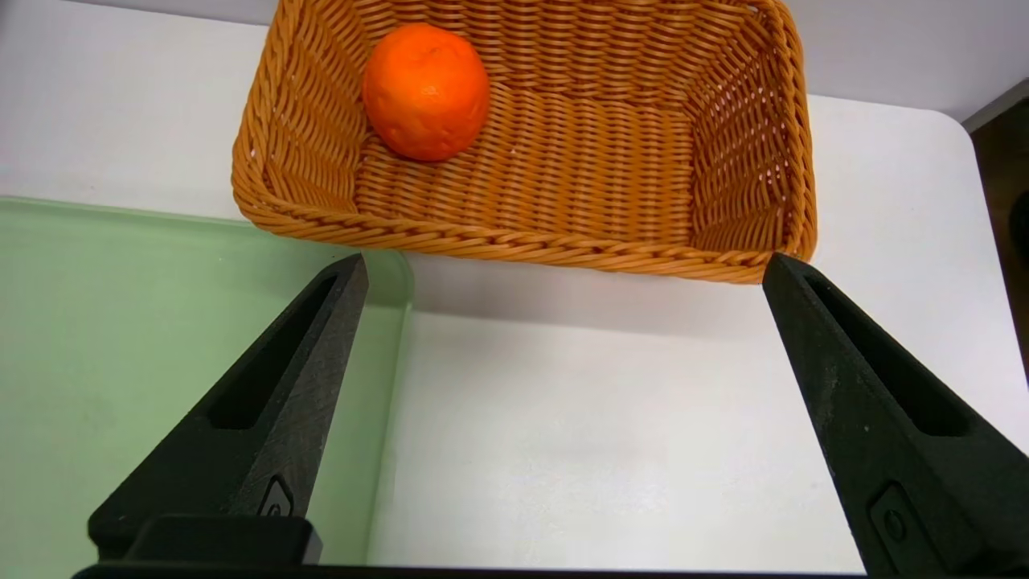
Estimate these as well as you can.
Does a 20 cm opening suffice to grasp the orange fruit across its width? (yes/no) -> Yes.
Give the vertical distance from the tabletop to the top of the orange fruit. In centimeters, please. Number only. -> 9.1
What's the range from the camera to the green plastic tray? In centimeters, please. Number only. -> 30.8
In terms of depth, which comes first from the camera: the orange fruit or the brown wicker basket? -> orange fruit
